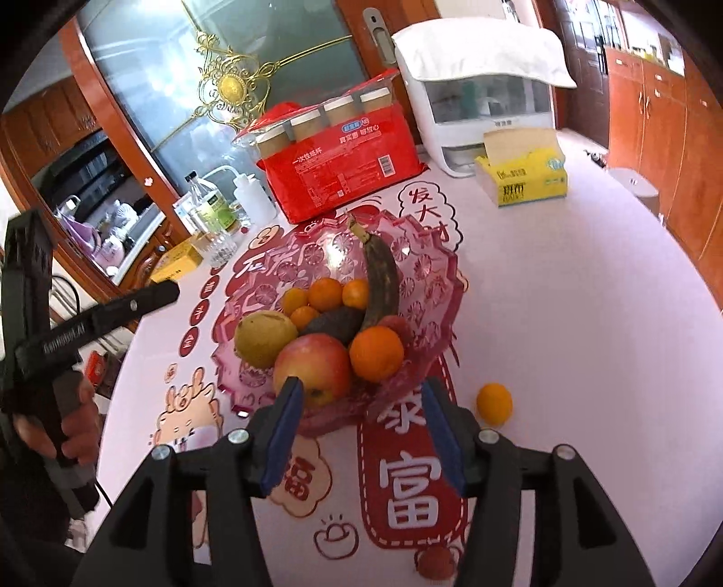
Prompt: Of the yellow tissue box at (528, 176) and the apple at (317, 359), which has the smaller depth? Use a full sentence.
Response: Of the yellow tissue box at (528, 176) and the apple at (317, 359), the shallower in depth is the apple.

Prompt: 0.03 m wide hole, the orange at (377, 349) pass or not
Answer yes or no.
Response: no

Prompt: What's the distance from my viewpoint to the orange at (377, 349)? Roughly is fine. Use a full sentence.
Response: Measured from the camera, the orange at (377, 349) is 8 in away.

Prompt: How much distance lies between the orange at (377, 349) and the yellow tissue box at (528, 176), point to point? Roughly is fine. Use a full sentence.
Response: The actual distance between the orange at (377, 349) and the yellow tissue box at (528, 176) is close to 13 in.

